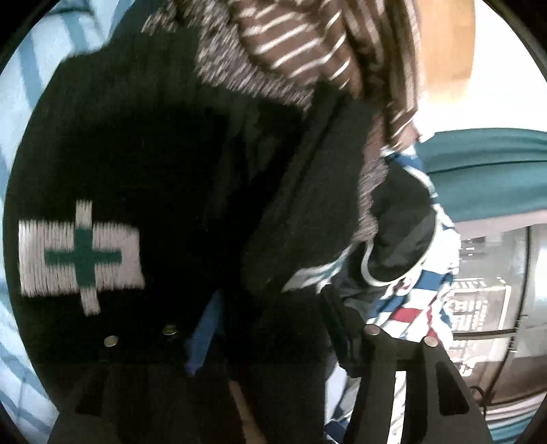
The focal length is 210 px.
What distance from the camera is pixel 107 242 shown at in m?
0.080

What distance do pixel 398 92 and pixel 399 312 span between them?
1.265ft

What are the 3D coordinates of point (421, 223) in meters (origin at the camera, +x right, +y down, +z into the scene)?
(0.277, -0.017, 0.325)

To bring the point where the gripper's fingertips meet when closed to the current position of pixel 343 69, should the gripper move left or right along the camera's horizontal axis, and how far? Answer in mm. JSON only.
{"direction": "right", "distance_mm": 55}

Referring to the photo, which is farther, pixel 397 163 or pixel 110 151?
pixel 397 163

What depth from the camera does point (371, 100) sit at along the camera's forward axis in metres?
0.151

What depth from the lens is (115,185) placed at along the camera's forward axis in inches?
3.18

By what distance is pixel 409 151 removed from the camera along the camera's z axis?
38.7 centimetres

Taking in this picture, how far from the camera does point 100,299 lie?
2.98 inches

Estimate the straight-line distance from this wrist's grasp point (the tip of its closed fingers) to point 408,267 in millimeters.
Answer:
289

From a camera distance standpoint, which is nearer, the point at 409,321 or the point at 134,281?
the point at 134,281

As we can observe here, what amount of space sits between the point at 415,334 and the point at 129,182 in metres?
0.529

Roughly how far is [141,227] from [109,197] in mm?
23

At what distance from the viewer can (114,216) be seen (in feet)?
0.269

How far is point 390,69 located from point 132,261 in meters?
0.220

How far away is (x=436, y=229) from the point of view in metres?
0.338

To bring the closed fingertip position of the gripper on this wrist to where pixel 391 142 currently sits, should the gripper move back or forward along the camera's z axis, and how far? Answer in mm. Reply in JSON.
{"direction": "forward", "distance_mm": 66}

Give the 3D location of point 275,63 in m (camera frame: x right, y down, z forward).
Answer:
(0.001, -0.111, 0.105)

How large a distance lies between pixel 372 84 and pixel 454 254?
0.542 m

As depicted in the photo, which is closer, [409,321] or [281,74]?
[281,74]

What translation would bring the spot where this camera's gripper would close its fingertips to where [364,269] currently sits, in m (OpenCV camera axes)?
(0.139, 0.021, 0.165)

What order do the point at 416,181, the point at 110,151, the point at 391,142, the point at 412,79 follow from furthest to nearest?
the point at 416,181
the point at 391,142
the point at 412,79
the point at 110,151

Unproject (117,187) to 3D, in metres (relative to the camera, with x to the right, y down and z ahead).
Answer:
(-0.077, -0.022, 0.082)

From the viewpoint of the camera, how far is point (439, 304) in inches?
14.92

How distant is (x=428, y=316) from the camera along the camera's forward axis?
14.10 inches

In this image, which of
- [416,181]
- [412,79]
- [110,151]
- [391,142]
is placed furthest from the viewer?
[416,181]
